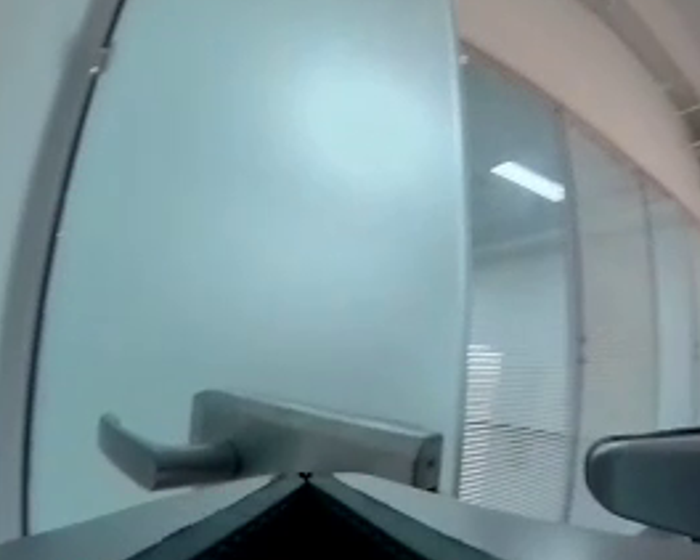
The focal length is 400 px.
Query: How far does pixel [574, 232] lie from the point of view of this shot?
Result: 73.5 inches.
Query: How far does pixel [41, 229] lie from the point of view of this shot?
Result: 27.8 inches.
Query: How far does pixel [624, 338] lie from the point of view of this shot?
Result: 82.1 inches.
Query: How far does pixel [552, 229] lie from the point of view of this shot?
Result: 68.9 inches.
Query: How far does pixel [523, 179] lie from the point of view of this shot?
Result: 65.2 inches.
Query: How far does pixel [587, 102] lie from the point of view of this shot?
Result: 85.1 inches.
